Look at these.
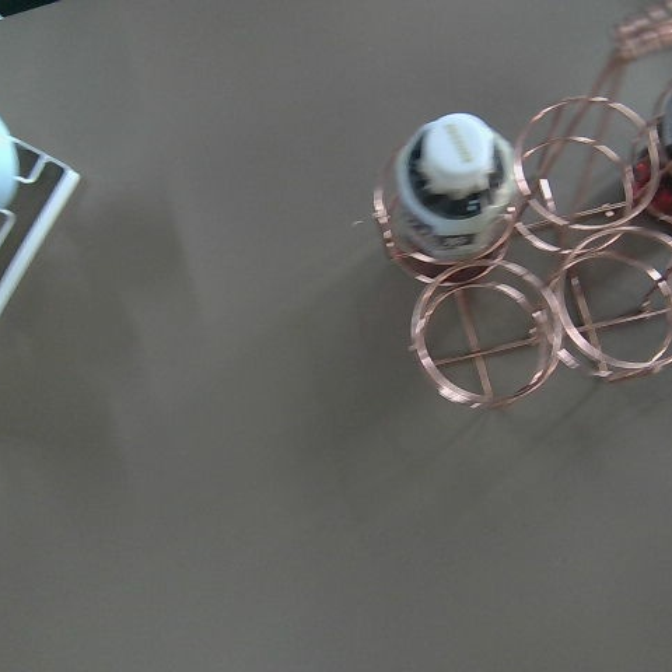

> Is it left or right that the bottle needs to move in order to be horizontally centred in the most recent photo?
left
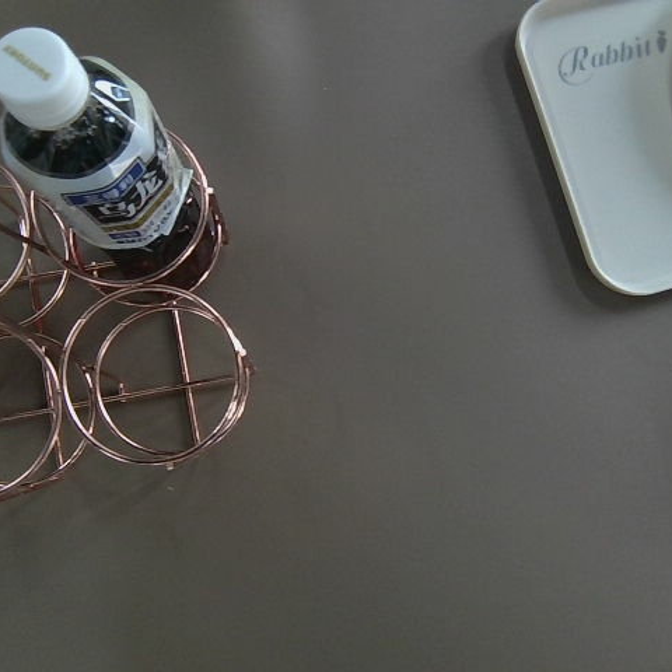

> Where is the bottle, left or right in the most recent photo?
left
